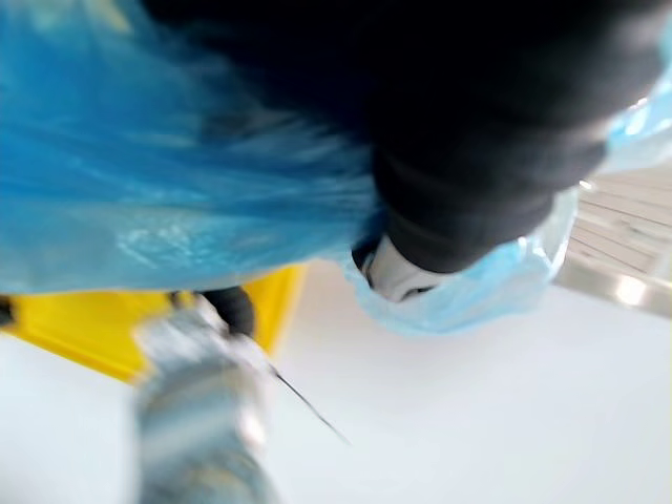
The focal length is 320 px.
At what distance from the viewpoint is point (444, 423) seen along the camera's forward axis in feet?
1.349

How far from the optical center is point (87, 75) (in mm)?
78

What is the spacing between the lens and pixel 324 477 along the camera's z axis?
449 millimetres

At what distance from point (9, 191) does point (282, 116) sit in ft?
0.240

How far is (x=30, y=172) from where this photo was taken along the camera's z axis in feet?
0.264

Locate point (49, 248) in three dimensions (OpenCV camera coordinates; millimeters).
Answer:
(-94, -4, 101)

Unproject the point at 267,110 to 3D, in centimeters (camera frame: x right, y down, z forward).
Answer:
(-2.0, -3.8, 8.1)

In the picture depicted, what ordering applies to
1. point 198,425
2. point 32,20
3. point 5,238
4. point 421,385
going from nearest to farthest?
1. point 32,20
2. point 5,238
3. point 198,425
4. point 421,385

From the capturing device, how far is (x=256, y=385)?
7.06 inches

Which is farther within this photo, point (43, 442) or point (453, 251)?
point (43, 442)

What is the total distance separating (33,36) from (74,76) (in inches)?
0.43

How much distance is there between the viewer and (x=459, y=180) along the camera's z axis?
0.211 feet

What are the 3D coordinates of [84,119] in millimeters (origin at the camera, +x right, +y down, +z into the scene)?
(-69, -38, 84)

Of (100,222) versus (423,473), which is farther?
(423,473)

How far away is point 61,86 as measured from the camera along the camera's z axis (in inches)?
3.05

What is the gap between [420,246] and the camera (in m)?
0.087

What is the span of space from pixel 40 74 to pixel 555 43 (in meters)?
0.106

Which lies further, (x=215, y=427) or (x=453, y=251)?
(x=215, y=427)

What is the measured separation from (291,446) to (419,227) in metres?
0.445

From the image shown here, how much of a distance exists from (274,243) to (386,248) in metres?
0.040

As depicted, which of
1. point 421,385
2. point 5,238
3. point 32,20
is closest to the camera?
point 32,20

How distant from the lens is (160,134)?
9.1 centimetres

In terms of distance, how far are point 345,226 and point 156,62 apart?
6.8 cm
